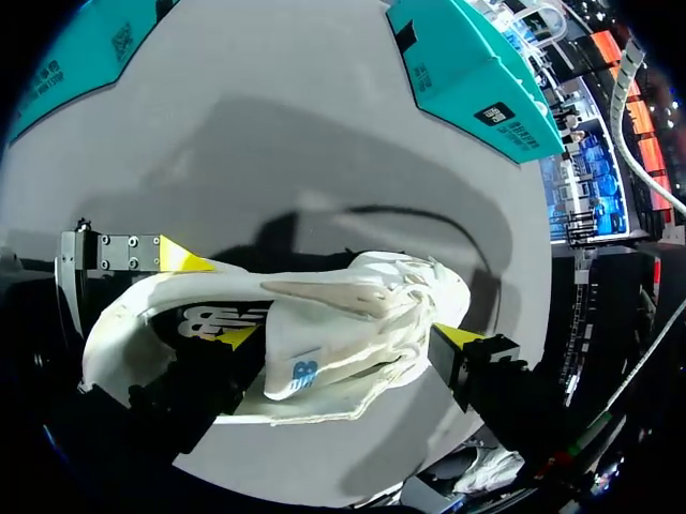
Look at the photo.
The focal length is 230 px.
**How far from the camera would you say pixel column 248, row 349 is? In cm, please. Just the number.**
8.5

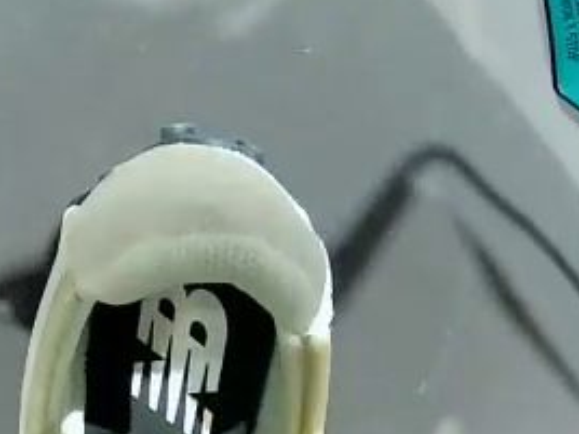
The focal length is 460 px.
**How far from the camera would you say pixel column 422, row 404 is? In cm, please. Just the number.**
21.9

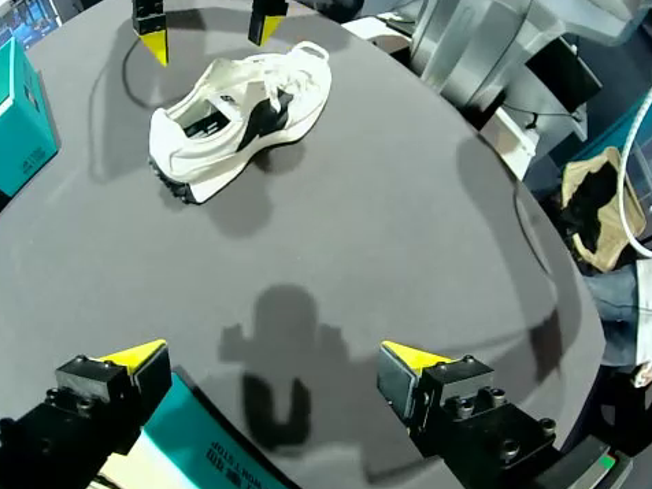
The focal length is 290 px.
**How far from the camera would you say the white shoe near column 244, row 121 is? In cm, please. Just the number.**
28.1

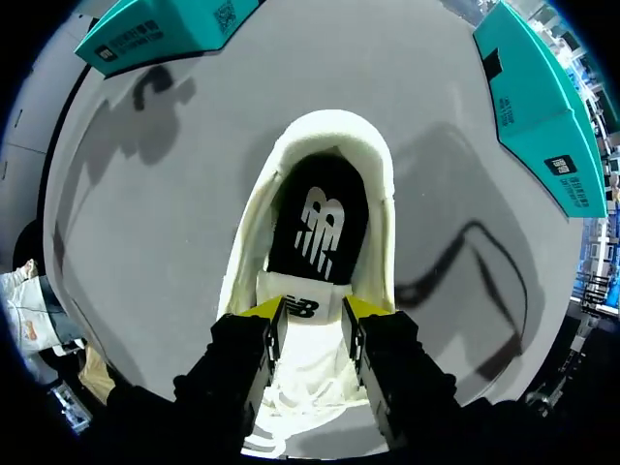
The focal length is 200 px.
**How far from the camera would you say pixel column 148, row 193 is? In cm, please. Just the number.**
18.1

